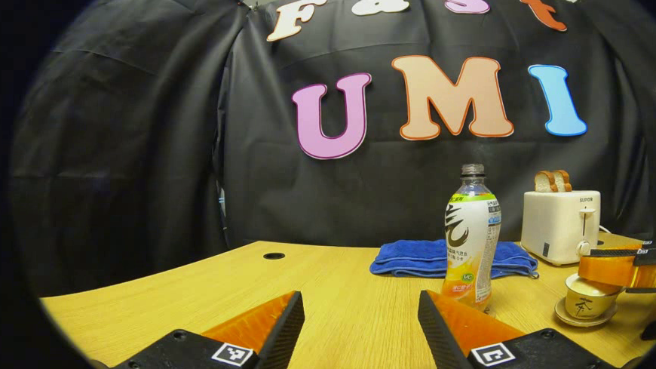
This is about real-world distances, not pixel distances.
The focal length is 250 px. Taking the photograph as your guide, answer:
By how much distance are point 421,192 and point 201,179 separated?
26.86 inches

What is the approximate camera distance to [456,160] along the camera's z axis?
2.015ft

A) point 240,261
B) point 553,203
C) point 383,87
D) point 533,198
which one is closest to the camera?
point 553,203

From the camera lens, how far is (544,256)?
0.310m

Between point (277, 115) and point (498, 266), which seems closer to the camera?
point (498, 266)

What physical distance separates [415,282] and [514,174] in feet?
1.622

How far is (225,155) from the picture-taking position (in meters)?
0.757

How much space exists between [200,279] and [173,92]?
652 mm

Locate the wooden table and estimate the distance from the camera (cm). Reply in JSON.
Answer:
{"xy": [182, 290], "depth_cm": 32.8}

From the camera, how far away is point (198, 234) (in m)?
0.680

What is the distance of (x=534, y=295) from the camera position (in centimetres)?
20.8

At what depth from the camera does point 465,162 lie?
1.981 ft

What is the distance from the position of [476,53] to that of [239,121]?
861 millimetres

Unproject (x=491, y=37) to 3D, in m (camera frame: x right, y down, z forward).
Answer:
(0.569, -0.634, 0.578)

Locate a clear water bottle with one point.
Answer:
[471, 238]

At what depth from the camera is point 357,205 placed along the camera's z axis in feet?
2.404

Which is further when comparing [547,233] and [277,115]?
[277,115]

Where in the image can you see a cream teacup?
(587,304)

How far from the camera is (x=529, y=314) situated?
17.0cm

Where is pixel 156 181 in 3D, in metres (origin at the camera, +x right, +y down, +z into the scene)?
(-0.513, -0.014, 0.585)
